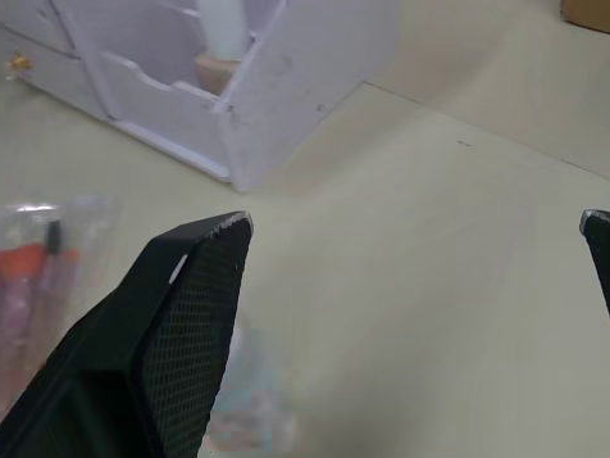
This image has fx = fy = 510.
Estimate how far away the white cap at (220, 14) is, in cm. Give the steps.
True size: about 2.3 cm
Edges: (201, 19), (243, 9)
Size in the image = sqrt((243 - 201)^2 + (19 - 9)^2) = 43 px
Distance from the camera = focal length * true size / size in the image = 510 * 2.3 / 43 = 27.3 cm
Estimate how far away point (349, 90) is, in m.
0.381
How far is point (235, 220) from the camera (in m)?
0.096
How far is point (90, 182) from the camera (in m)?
0.318
